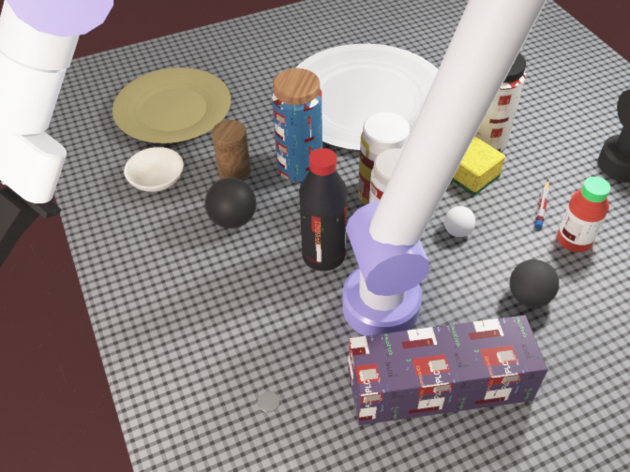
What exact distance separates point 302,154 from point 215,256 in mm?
179

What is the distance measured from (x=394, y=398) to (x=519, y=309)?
0.22 m

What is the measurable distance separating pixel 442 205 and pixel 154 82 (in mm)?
502

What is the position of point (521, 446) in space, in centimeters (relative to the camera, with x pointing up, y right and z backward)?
(-22.0, 21.6, -72.7)

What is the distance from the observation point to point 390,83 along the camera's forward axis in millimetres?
1113

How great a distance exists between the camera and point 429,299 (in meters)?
0.85

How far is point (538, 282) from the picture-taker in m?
0.80

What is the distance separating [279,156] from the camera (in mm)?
954

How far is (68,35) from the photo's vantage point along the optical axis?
49.3 cm

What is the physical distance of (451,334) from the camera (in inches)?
28.95

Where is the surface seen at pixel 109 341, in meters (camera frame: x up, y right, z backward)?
(-0.123, -0.240, -0.817)

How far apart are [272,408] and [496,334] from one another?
252mm

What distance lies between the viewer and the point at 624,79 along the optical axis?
3.670 ft

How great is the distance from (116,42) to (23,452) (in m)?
1.37

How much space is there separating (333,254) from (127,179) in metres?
0.31

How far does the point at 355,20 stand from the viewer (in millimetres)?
1237

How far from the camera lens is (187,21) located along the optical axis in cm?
232.2

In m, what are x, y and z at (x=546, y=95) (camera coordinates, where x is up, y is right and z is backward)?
(0.222, 0.364, -1.096)
